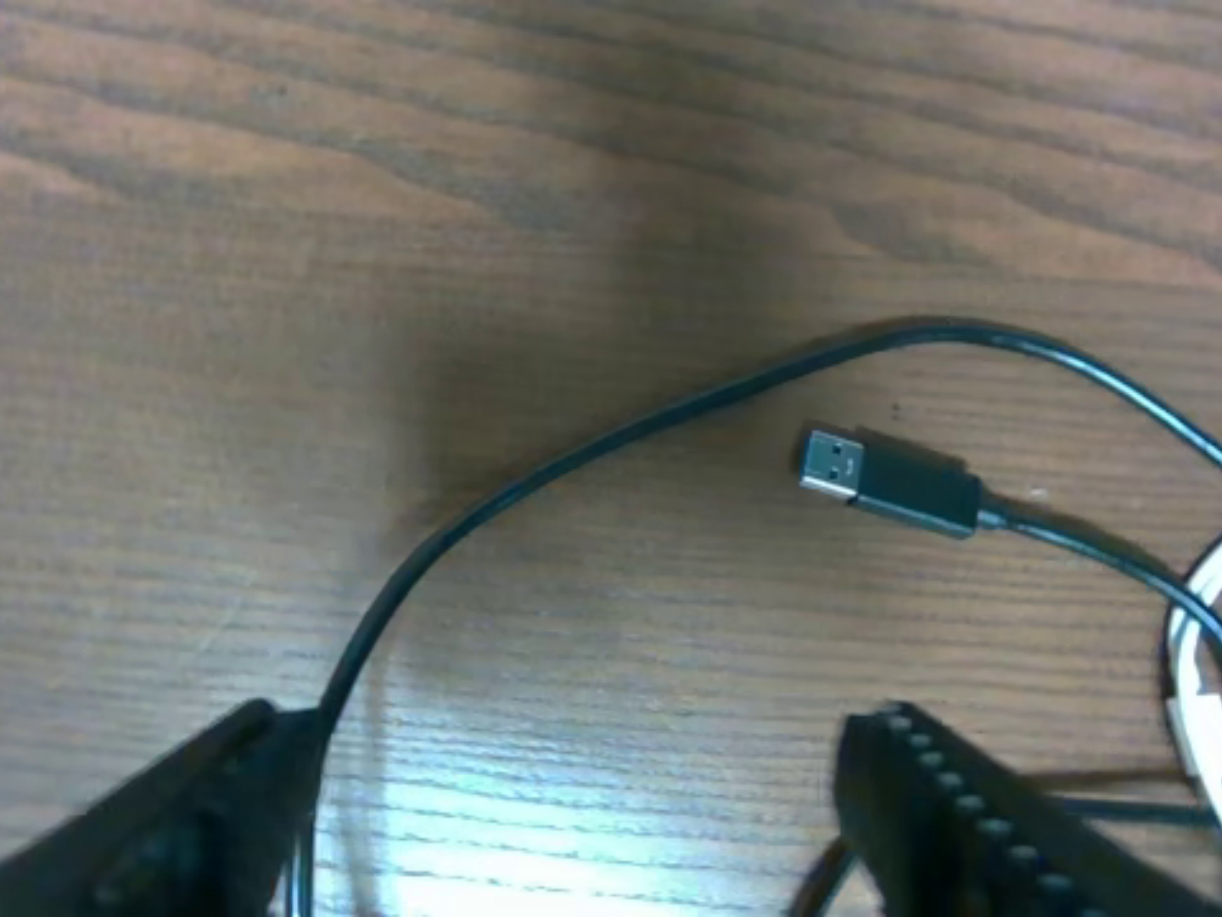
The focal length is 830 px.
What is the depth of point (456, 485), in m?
0.179
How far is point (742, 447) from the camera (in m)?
0.185
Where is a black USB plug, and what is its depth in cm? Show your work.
Position in the image: (894, 480)
Edges: (801, 451), (981, 507)
Size in the image = √((981 - 801)² + (507 - 451)²) = 189 px
Real size ≈ 4.2 cm
Depth = focal length · real size / size in the image = 830 · 4.2 / 189 = 18.4 cm
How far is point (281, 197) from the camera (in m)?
0.183
